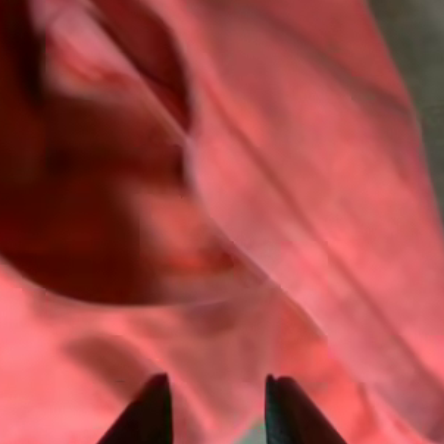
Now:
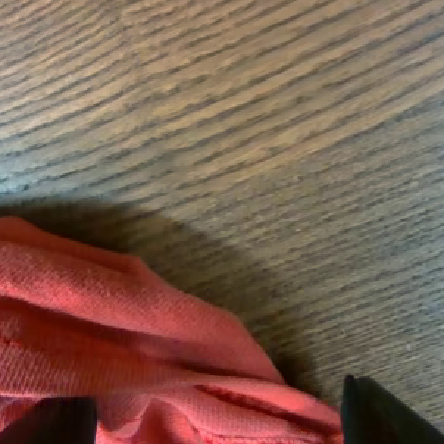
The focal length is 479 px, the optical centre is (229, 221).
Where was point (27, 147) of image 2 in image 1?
out of view
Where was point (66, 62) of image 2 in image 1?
out of view
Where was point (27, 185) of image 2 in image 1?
out of view
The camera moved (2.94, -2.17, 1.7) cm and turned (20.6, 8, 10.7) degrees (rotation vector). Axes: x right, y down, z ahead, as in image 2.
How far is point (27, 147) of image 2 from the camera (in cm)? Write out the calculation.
Match in image 1: out of view, so can't triangulate
Estimated depth ≈ 10.9 cm
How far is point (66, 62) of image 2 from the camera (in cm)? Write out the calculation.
Match in image 1: out of view, so can't triangulate
Estimated depth ≈ 10.6 cm
